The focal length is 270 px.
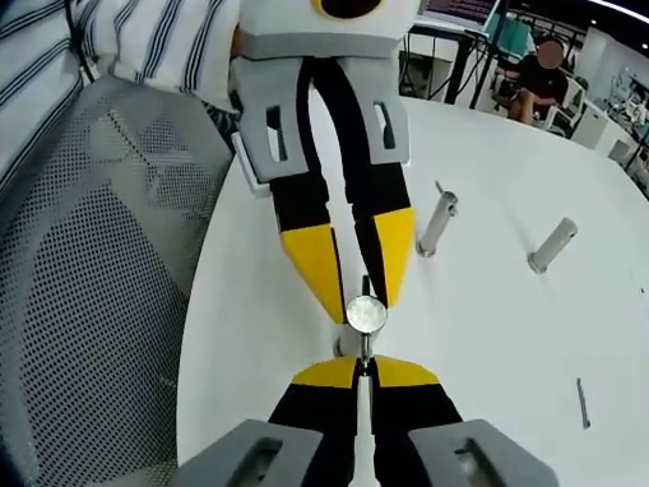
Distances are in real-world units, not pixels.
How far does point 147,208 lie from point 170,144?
72 millimetres

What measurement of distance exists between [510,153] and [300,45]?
0.43 meters

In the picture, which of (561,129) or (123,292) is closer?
(123,292)

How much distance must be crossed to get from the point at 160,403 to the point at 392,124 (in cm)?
24.7

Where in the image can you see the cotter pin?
(365, 355)

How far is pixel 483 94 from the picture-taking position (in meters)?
1.65

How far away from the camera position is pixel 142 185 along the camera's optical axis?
0.636 feet

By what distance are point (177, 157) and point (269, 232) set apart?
0.415ft

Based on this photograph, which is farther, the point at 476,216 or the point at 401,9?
the point at 476,216

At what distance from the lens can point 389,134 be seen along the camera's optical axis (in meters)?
0.12

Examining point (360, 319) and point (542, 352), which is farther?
point (542, 352)

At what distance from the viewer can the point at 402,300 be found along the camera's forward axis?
0.20 metres

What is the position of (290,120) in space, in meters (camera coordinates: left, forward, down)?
(0.016, 0.107, -0.052)

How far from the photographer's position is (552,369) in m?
0.15

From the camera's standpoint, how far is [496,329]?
0.580 feet

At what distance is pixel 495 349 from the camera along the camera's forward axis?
16.6cm

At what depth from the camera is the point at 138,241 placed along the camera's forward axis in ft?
0.61

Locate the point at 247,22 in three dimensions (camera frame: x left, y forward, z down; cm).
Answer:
(3.3, 7.6, -8.5)
